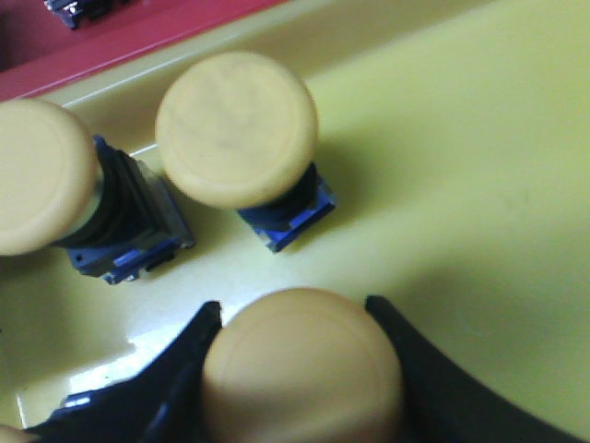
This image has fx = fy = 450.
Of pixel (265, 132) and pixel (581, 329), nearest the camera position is pixel (265, 132).
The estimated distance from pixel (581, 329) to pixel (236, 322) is thirteen centimetres.
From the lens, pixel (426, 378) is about eight centimetres away.
